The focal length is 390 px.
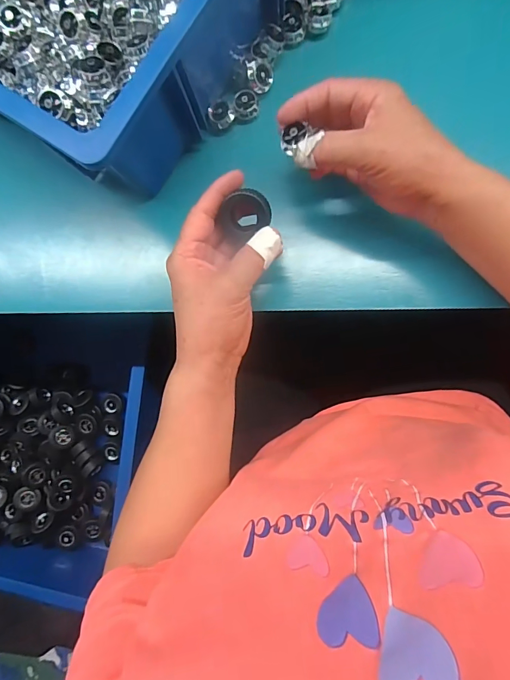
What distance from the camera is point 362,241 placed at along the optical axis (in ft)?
1.228

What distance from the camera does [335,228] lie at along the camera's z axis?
0.382 metres

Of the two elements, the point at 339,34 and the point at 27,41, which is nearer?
the point at 27,41

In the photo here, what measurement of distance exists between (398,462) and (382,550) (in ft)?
0.307

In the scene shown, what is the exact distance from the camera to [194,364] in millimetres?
276

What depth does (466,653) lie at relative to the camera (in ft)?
0.479

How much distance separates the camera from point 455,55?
482 millimetres

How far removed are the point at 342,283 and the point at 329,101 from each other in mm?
140

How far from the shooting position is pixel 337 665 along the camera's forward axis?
6.05 inches

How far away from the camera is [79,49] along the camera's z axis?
34.9 cm

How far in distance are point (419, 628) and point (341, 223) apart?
31.9 cm

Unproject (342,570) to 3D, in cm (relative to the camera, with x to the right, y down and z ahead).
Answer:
(4.2, 11.1, 18.8)

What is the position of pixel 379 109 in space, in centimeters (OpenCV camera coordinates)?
(8.7, -16.0, 27.1)

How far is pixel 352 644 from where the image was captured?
15.9cm

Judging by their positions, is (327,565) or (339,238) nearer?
(327,565)

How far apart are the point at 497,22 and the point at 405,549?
0.566 metres

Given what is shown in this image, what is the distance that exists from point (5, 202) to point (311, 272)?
333 millimetres

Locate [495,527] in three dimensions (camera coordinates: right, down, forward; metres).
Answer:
(0.117, 0.091, 0.189)

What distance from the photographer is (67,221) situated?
38.9 cm

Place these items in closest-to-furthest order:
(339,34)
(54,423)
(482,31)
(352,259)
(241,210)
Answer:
(241,210)
(352,259)
(482,31)
(339,34)
(54,423)

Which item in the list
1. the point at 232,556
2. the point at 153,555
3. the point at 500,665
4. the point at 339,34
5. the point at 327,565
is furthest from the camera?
the point at 339,34

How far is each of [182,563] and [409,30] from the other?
0.626m

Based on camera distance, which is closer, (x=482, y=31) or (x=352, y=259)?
(x=352, y=259)
